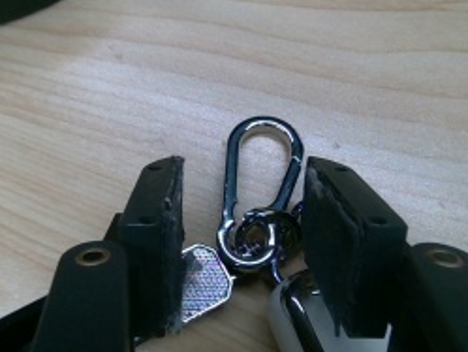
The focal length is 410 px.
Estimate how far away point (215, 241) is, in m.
0.114
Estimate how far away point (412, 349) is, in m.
0.064
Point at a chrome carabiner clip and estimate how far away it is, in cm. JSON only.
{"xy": [267, 230], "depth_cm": 10.9}
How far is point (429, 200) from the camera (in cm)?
11.6
